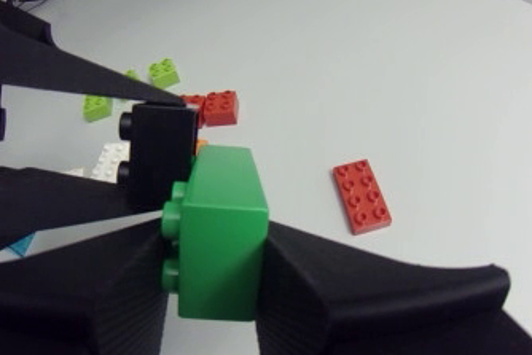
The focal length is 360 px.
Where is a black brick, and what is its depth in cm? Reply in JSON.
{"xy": [158, 155], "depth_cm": 10.6}
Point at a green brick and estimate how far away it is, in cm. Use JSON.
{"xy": [217, 234], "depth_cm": 7.7}
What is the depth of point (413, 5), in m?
0.452
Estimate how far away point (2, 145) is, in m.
0.457
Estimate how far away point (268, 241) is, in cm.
7.5
